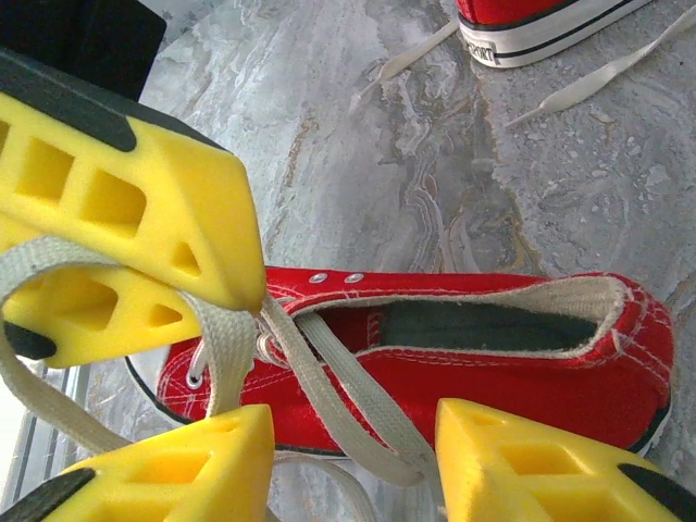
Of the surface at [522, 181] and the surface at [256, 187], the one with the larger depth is the surface at [256, 187].
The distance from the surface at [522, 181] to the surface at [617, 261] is 58 mm.
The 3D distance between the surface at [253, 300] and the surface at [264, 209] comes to 213 mm.
